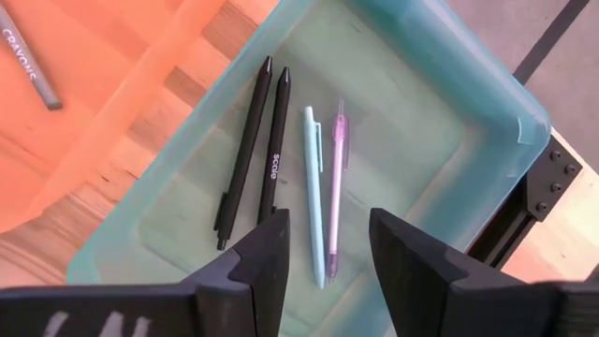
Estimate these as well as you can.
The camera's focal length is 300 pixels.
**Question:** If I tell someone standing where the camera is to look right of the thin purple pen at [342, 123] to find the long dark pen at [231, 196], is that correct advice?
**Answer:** No.

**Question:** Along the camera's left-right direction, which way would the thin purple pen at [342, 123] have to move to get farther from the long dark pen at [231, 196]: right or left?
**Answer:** Right.

